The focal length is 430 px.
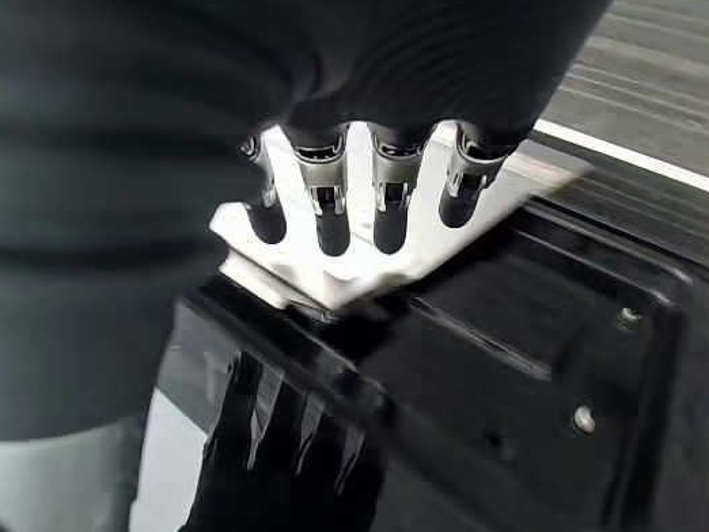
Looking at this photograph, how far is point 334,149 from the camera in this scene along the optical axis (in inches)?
5.21

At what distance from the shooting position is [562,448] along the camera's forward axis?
0.509 ft

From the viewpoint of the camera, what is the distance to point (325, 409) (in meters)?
0.143

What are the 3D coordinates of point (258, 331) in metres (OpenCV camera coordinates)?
(-0.041, 0.029, 0.180)

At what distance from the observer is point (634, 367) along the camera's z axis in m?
0.170

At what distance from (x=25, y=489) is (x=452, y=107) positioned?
9.2cm

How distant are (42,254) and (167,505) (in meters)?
0.145

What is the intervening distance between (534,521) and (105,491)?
0.337ft

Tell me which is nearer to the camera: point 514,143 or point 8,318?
point 8,318

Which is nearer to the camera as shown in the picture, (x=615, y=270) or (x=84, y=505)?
(x=84, y=505)

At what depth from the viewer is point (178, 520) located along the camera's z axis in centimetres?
12.9

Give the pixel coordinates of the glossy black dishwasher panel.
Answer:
(527, 354)

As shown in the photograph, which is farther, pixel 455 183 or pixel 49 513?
pixel 455 183

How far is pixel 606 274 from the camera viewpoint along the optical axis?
214 millimetres

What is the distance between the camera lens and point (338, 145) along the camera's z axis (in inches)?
5.36

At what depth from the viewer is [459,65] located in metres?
0.069

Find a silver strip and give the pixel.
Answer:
[352,270]

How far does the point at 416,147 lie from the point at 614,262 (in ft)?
0.483

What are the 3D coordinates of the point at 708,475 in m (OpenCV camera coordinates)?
(0.112, 0.066, 0.129)
